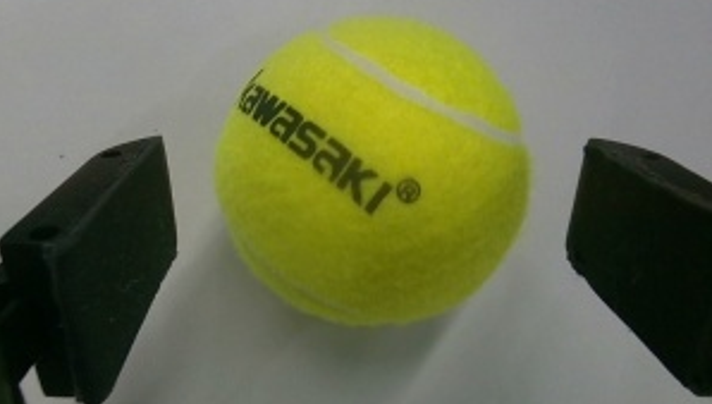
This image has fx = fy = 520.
How far does the spot at pixel (326, 331) sit from the spot at pixel (75, 118)? In inches, please. Round it.
Answer: Roughly 4 inches
Between the spot at pixel (326, 331) and the spot at pixel (70, 347), what's closest to the camera?
Answer: The spot at pixel (70, 347)
Estimate, in the real 3D scene, the distance from the spot at pixel (526, 242) to the spot at pixel (70, 347). In inches, please. Round it.
Answer: Roughly 5 inches
